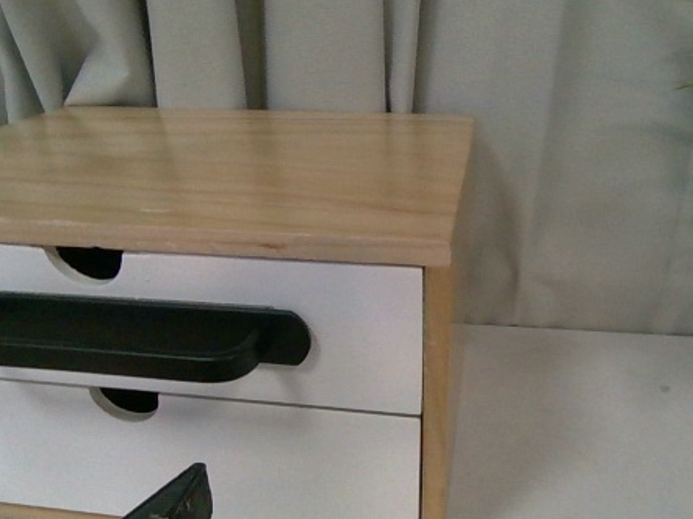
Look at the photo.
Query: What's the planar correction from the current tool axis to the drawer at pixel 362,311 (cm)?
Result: The in-plane displacement from the gripper axis to the drawer at pixel 362,311 amounts to 2.7 cm to the left and 5.8 cm down.
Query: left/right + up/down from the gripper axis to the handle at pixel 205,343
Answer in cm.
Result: The in-plane displacement from the gripper axis to the handle at pixel 205,343 amounts to 9.6 cm to the left and 7.0 cm down.
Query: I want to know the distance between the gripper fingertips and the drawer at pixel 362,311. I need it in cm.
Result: I'd put it at 18.1 cm.
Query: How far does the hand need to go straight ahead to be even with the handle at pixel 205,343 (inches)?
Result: 6.3 in along the approach axis.
